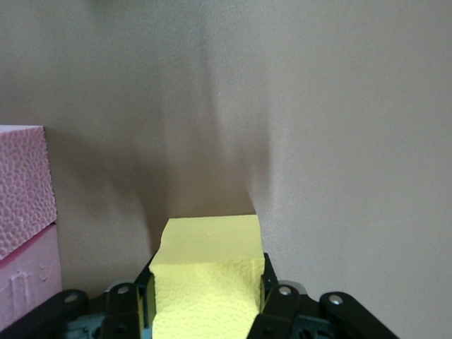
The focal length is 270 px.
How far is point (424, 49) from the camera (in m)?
0.168
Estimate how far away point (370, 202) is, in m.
0.189
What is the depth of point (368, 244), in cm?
19.6
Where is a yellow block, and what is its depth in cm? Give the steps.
Pixel: (207, 264)
Endpoints: (155, 277), (260, 277)
Size in pixels = 260 - 155 = 105 px
Actual size ≈ 4.8 cm
Depth = focal length * actual size / size in pixels = 270 * 4.8 / 105 = 12.3 cm
